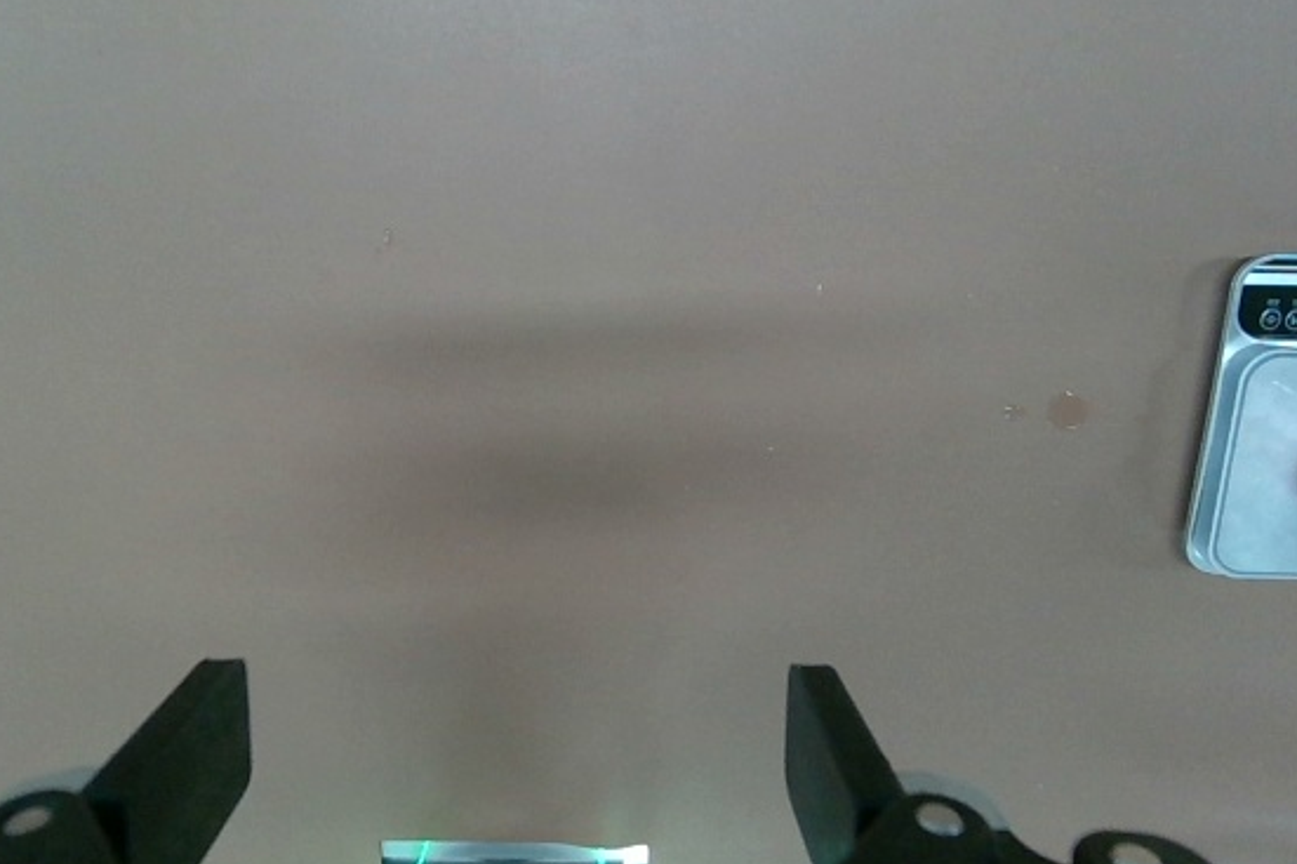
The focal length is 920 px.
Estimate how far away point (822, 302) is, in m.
0.557
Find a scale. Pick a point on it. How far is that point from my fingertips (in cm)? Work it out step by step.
Where the fingertips would meet: at (522, 684), depth: about 16.4 cm
Scale: at (1260, 481), depth: about 54.1 cm
Ahead = object depth - fingertip depth = 54.1 - 16.4 = 37.7 cm
Right of the fingertips: about 41.8 cm
Down from the fingertips: about 2.2 cm
Distance = sqrt(ahead^2 + right^2 + down^2) = sqrt(37.7^2 + 41.8^2 + 2.2^2) = 56.3 cm
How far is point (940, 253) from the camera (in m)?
0.547
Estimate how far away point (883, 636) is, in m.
0.611
